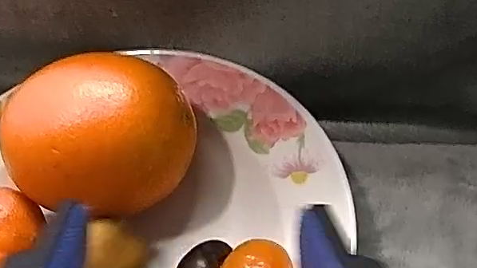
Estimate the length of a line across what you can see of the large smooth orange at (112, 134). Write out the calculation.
Actual size: about 7.4 cm
Opposite edges: (1, 118), (194, 147)
Size in the image = sqrt((194 - 1)^2 + (147 - 118)^2) = 195 px
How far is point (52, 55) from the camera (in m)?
0.243
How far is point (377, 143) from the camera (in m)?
0.207
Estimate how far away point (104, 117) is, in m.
0.161
